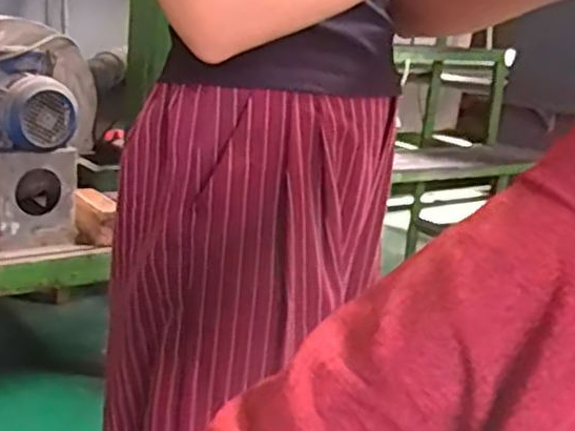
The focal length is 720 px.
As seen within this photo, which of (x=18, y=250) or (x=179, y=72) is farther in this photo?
(x=18, y=250)

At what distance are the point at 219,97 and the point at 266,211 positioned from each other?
90mm

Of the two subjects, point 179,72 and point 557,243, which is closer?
point 557,243

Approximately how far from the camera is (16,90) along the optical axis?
1.50m

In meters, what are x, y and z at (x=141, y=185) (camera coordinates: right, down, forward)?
(-0.115, -0.024, 0.550)

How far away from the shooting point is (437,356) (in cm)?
23.4

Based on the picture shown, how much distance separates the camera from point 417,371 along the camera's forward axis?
23.4 centimetres

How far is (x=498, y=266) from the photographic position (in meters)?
0.23

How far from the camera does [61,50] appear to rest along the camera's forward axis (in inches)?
68.92

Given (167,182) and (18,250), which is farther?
(18,250)

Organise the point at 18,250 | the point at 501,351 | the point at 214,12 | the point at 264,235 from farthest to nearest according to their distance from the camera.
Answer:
the point at 18,250, the point at 264,235, the point at 214,12, the point at 501,351

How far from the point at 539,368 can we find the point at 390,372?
40 mm

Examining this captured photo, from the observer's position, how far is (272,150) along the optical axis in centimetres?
51.7

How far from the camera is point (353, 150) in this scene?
55.5 cm

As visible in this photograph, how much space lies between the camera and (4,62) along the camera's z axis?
1612mm

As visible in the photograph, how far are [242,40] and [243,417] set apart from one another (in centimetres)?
23.3

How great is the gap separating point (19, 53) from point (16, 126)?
198mm

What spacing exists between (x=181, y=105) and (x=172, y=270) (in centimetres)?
12.4

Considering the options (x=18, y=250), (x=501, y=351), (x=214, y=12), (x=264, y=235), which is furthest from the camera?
(x=18, y=250)

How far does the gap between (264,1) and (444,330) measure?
219mm

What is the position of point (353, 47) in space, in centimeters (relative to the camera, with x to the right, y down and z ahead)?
(4.6, -12.3, 54.1)

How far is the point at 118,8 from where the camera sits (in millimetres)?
2690

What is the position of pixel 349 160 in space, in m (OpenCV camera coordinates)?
(0.043, -0.042, 0.554)
